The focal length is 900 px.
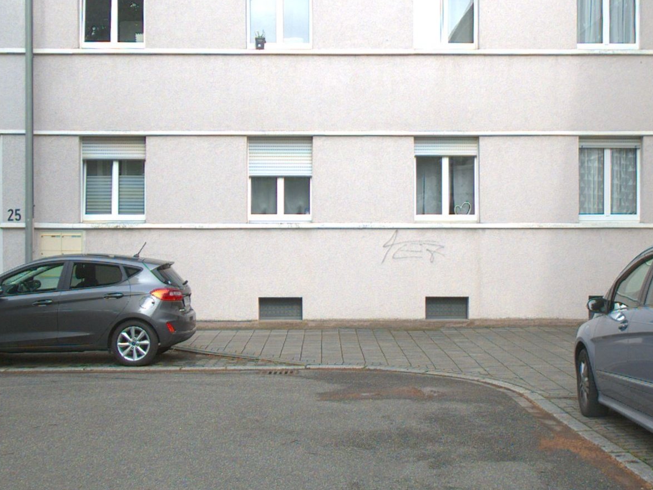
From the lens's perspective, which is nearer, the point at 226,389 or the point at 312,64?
the point at 226,389

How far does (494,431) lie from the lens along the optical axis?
24.8 ft

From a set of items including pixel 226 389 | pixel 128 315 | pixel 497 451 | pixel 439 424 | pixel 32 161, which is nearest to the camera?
pixel 497 451

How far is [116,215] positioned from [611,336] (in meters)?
10.9

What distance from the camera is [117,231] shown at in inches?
638

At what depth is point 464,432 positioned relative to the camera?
7464 millimetres

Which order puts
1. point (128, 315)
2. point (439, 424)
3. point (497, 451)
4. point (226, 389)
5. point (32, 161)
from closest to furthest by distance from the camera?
point (497, 451), point (439, 424), point (226, 389), point (128, 315), point (32, 161)

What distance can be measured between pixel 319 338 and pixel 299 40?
537cm

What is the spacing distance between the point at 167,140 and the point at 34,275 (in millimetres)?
3847

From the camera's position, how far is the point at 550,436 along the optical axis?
740 centimetres

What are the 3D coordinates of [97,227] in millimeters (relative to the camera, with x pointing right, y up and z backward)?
(-4109, 292, -16159)

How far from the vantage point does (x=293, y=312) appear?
16.4 m

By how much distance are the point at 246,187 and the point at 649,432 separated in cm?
1019

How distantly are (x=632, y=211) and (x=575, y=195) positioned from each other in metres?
1.25

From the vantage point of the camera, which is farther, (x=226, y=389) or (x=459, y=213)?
(x=459, y=213)

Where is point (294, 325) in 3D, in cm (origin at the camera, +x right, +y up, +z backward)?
(-58, -138, -1620)

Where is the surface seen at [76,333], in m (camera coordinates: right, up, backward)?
(-3.38, -1.14, -12.14)

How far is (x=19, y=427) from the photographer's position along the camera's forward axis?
778 centimetres

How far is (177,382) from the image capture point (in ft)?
34.6

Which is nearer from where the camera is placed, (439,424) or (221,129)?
(439,424)

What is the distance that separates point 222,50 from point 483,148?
198 inches

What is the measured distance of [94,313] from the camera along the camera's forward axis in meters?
12.1

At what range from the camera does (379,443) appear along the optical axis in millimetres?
7174
